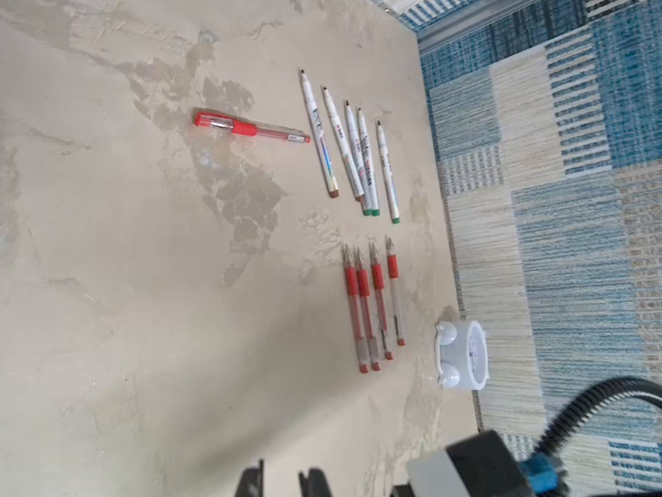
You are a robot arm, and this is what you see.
please estimate depth for pixel (x=658, y=309) -> 25.4 in
How far into the scene is pixel (x=234, y=263), counting from the camera? -> 13.2 in
Please determine how far apart pixel (x=78, y=95) and pixel (x=3, y=403) are. -> 6.9 in
What's the camera depth reading for pixel (x=8, y=39)? -> 8.8 in
Work out how far pixel (x=658, y=309) is from pixel (x=120, y=374). -> 28.4 in
Give me the range from the camera to pixel (x=78, y=95). -> 9.9 in
Is pixel (x=445, y=41) farther from the camera than pixel (x=3, y=403)? (Y/N) -> Y
Please report the distance between the lens and pixel (x=120, y=374). -> 9.6 in
